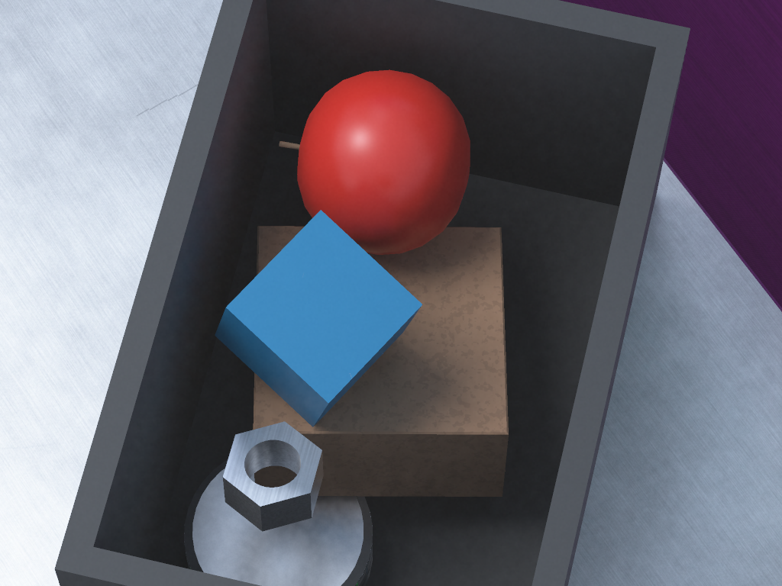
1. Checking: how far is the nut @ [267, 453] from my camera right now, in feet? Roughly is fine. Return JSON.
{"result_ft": 4}
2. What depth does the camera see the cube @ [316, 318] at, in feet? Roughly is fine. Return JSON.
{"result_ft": 4}
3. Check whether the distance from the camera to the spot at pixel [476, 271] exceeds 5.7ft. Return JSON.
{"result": false}
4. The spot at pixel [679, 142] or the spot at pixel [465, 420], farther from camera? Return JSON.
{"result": "spot at pixel [679, 142]"}
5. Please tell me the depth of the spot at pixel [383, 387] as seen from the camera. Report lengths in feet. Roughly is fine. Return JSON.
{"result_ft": 4}
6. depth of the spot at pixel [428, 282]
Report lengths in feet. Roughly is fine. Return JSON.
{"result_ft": 4}
